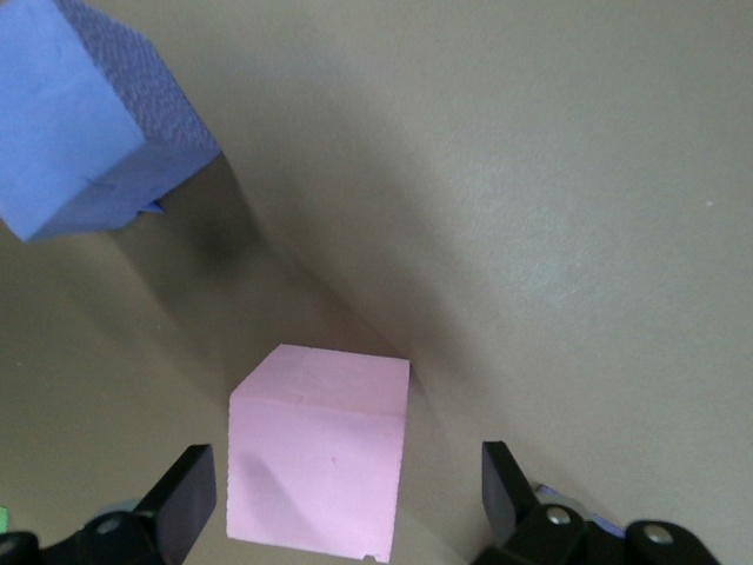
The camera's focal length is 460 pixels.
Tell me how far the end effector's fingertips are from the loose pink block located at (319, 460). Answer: 12 millimetres
